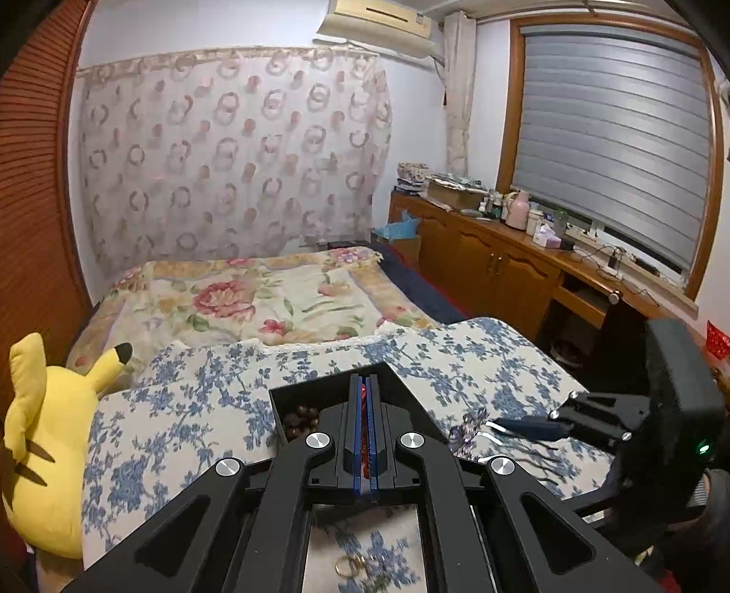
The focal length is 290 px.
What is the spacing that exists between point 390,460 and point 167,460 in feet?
0.900

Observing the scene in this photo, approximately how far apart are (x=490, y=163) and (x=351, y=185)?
1051 millimetres

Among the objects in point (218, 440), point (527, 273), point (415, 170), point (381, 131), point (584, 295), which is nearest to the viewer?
point (218, 440)

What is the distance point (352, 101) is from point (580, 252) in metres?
1.809

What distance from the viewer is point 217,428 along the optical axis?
0.846ft

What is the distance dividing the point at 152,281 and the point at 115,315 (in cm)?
26.4

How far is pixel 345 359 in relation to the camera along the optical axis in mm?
384

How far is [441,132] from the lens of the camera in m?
2.064

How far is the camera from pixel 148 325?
768 mm

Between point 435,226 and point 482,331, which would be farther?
point 435,226

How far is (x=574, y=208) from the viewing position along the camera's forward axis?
4.476 ft

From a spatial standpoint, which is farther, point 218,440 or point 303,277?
point 303,277

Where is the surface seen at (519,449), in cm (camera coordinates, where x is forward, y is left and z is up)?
(26.4, -17.9, -17.4)

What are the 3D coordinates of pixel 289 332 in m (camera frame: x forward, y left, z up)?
(0.874, 0.235, -0.111)

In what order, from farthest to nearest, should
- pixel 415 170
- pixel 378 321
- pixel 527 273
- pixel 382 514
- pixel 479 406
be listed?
pixel 415 170 → pixel 527 273 → pixel 378 321 → pixel 479 406 → pixel 382 514

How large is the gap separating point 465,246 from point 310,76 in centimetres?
157.4

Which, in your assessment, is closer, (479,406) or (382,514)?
(382,514)

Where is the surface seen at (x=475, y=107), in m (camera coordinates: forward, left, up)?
(1.768, -0.846, 1.469)

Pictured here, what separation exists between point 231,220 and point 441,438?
6.537ft

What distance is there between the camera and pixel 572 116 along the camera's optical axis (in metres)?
1.179

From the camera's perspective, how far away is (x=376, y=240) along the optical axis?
204.0 cm

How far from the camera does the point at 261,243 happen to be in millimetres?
2000

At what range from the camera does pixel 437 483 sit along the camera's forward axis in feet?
0.191
